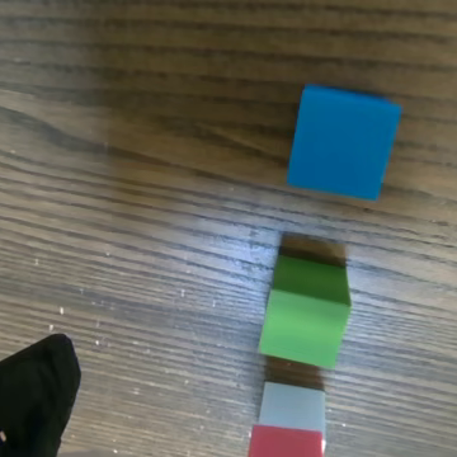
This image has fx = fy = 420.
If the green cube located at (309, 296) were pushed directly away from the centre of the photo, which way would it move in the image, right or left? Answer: Right
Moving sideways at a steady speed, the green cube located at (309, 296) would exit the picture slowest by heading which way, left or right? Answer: Left
